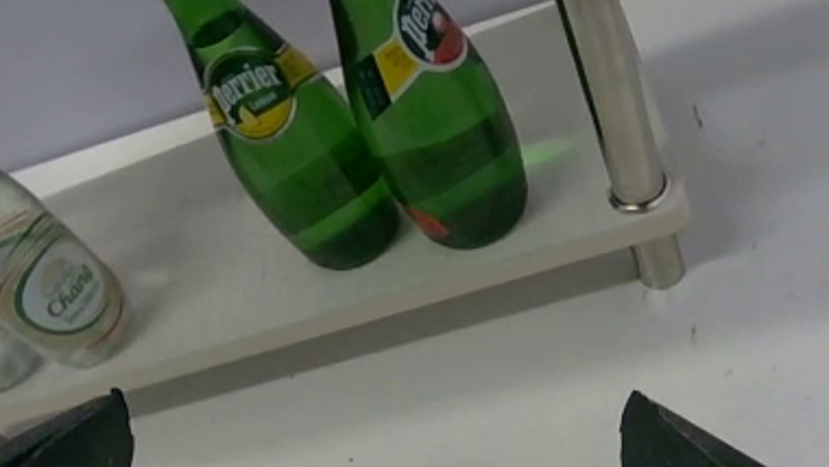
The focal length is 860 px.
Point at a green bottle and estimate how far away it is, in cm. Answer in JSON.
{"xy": [304, 164], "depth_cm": 41.0}
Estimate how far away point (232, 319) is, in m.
0.482
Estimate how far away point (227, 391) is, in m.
0.543
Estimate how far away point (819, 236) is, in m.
0.442
